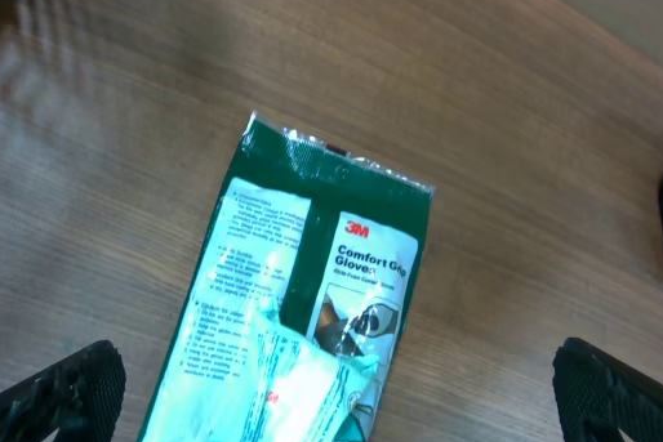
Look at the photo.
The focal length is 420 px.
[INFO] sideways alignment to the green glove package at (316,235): left by 0.7 inches
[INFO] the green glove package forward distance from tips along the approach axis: 6.3 inches
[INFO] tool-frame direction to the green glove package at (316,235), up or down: down
